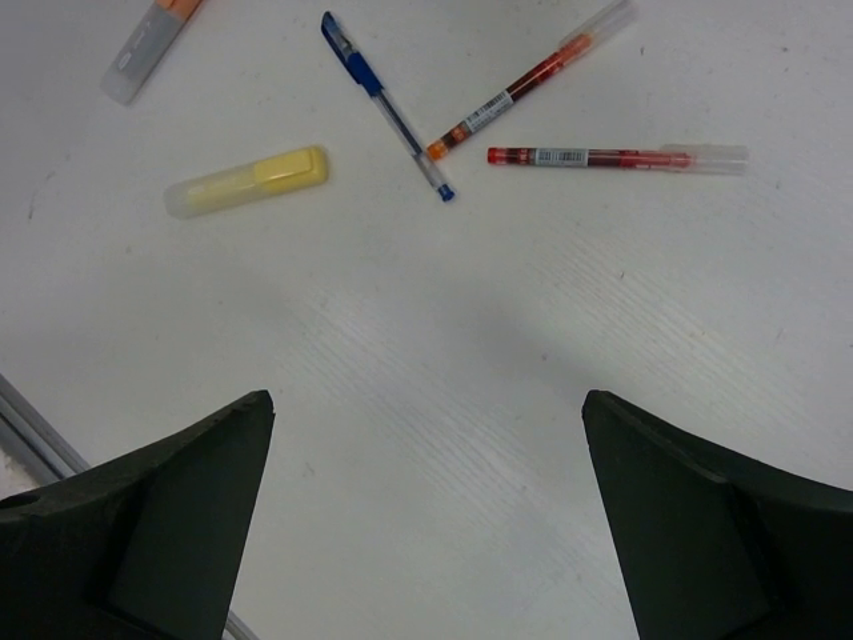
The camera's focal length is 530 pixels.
**Is the blue pen seen at (387, 107)'s pixel column index in the image lower than the orange highlighter seen at (147, 48)'s?**
no

**Hit the orange highlighter seen at (147, 48) sideways toward the farthest side edge of the frame. Which way is that, left or right?**
right

**If this shot were displayed mirrored, like a selfie preview, is the yellow highlighter seen at (247, 179) on the left or right of the orange-red pen seen at (527, 80)?**
right

**If the photo were rotated 180 degrees, would the yellow highlighter seen at (247, 179) be to the right or left of the red pen seen at (615, 159)?**
right

**After turning the printed photo 360 degrees, which side of the blue pen seen at (387, 107) is the orange-red pen seen at (527, 80) on, left or right?**
right

**Suppose the left side of the image were blacked out. Would the red pen seen at (615, 159) be hidden?**
no

